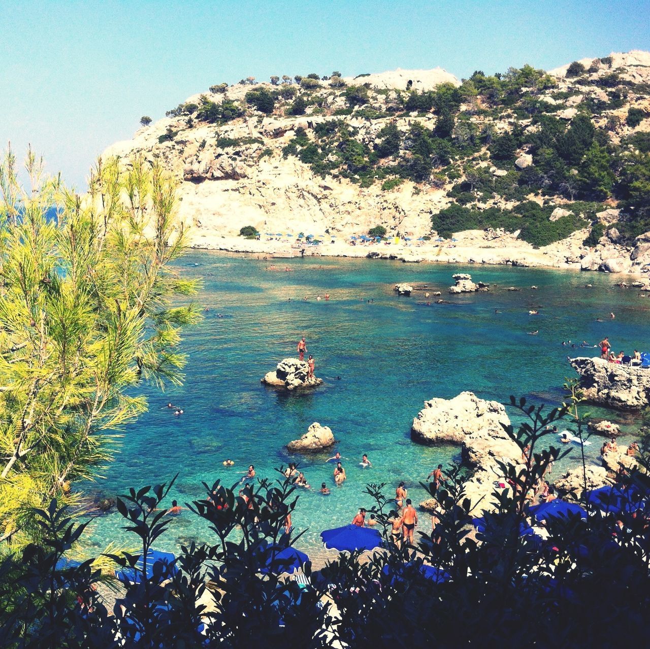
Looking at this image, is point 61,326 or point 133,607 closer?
point 133,607

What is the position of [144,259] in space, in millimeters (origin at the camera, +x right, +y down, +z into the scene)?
(-4002, -1452, 11953)

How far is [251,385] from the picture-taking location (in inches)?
1326

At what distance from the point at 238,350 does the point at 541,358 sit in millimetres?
22636

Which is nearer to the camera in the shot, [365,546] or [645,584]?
[645,584]

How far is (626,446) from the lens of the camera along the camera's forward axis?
82.1 ft

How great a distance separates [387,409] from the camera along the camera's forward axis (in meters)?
30.2

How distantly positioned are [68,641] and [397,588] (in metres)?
3.06

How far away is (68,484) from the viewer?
9641 mm

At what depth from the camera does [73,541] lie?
4410 millimetres

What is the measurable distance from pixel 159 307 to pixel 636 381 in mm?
27938

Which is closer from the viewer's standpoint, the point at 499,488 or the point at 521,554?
the point at 521,554

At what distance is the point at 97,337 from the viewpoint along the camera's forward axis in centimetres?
1104

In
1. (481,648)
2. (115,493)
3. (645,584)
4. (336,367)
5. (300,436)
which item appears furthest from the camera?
(336,367)

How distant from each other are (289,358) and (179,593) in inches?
1218

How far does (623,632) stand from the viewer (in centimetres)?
455

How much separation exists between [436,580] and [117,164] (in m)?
10.3

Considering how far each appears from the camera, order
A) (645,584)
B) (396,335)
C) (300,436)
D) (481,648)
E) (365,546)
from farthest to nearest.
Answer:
(396,335)
(300,436)
(365,546)
(645,584)
(481,648)

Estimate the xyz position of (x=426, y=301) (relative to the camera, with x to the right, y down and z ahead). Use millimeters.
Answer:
(11508, -2654, 61250)

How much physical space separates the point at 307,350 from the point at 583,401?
1932cm

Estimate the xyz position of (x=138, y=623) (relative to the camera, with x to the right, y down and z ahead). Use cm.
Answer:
(-159, 256, 460)

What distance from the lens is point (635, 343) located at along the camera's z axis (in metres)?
43.2

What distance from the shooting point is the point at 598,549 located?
5.32m
